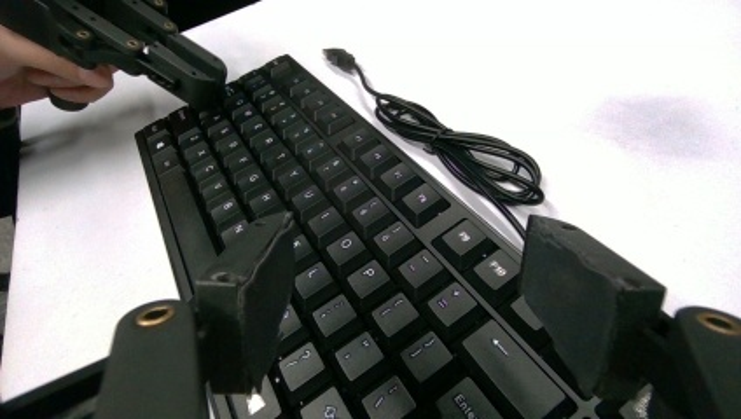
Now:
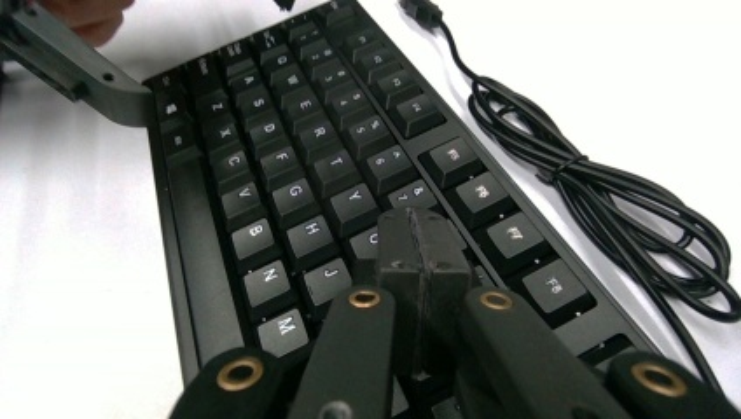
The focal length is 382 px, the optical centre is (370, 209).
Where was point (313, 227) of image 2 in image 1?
[267, 196]
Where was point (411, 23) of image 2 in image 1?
[334, 69]
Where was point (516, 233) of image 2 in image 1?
[399, 174]
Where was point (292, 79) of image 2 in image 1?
[247, 112]
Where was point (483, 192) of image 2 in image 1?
[377, 156]
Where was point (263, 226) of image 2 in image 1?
[232, 202]
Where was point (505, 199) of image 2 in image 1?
[392, 157]
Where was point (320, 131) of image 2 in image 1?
[269, 140]
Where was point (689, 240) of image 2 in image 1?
[517, 167]
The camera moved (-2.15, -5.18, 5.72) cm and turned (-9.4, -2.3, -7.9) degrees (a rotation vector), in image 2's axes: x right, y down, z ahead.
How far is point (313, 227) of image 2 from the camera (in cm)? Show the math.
Same point in image 1: (267, 196)
Lens distortion: small
With the camera's turn undone = (267, 196) rotated by (9.4, 2.3, 7.9) degrees = (288, 120)
Parallax in y = 120 − 227 = -107 px
Pixels from centre = 120 − 209 = -89 px
Depth = (focal length × move down − pixels from centre × move ahead) ÷ parallax = (382 × (-5.18) − (-89) × 5.72) ÷ (-107) = (-1978.76 − (-509.08)) ÷ (-107) = -1469.68 ÷ (-107) = 13.7 cm
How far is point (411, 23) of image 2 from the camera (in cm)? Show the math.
Same point in image 1: (334, 69)
Lens distortion: small
With the camera's turn undone = (334, 69) rotated by (9.4, 2.3, 7.9) degrees = (373, -10)
Parallax in x = 373 − 411 = -38 px
Pixels from centre = 373 − 370 = 3 px
Depth = (focal length × move right − pixels from centre × move ahead) ÷ parallax = (382 × (-2.15) − 3 × 5.72) ÷ (-38) = (-821.3 − 17.16) ÷ (-38) = -838.46 ÷ (-38) = 22.1 cm
